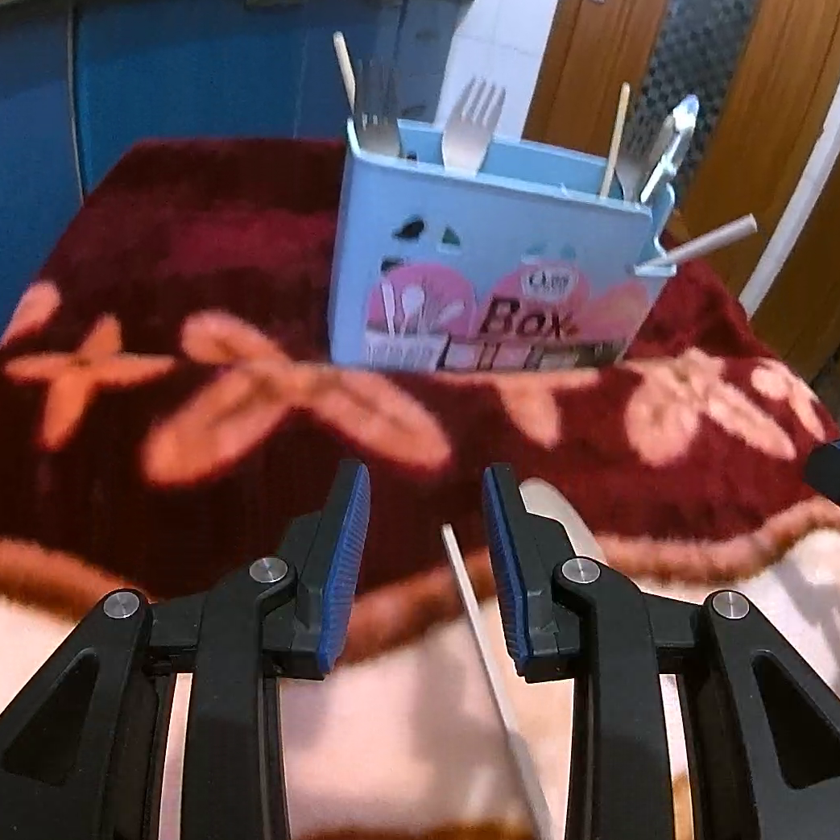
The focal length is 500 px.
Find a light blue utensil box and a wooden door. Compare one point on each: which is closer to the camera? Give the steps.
Light blue utensil box: pixel (489, 271), depth ≈ 22.7 cm
Wooden door: pixel (707, 6), depth ≈ 99.7 cm
Compare the depths: 22.7 < 99.7
Answer: light blue utensil box
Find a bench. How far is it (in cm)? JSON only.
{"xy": [217, 246], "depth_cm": 31.1}
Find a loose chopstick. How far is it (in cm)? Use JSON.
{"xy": [481, 640], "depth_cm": 15.8}
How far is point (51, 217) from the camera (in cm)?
46.4
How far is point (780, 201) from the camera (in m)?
1.202
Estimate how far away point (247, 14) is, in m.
0.603
